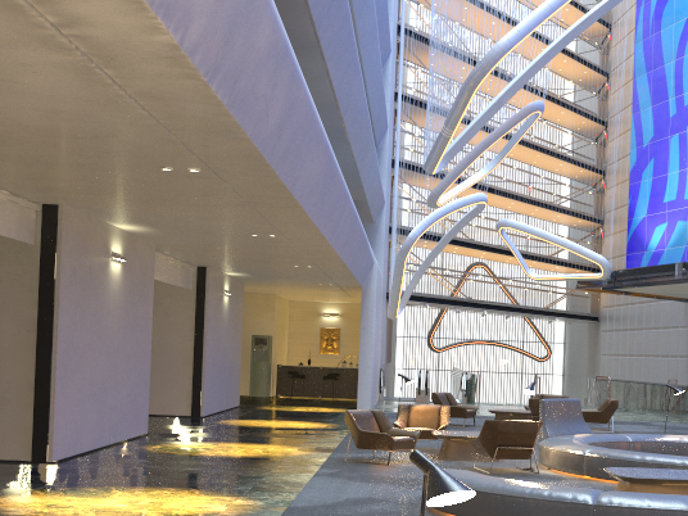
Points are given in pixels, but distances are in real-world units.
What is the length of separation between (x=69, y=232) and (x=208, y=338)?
10828 mm

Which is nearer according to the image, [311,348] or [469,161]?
[469,161]

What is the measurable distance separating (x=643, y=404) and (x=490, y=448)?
37.1 metres

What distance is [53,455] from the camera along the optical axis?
1531cm

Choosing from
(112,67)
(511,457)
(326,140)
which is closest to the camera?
(112,67)

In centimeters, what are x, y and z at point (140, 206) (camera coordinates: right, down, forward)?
(-267, -67, 1542)

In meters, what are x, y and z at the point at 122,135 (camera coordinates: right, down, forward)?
(-1.93, -1.06, 10.28)

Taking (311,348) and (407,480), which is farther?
(311,348)

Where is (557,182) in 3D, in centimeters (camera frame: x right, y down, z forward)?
(1045, -367, 5540)

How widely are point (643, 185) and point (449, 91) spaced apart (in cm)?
1689

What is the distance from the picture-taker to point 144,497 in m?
12.2

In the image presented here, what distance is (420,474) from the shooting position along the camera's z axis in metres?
15.3

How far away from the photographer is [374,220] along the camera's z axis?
125 feet

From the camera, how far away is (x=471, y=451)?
57.4 ft

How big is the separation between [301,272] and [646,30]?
19636mm

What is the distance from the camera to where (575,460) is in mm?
15484

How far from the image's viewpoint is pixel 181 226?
17823 mm

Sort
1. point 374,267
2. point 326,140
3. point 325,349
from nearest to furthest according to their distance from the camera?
point 326,140, point 374,267, point 325,349

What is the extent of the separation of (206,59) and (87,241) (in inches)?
370

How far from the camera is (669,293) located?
39.6 m

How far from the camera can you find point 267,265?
25179mm

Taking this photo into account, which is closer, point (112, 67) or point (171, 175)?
point (112, 67)

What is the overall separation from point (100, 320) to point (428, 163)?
12.2 m
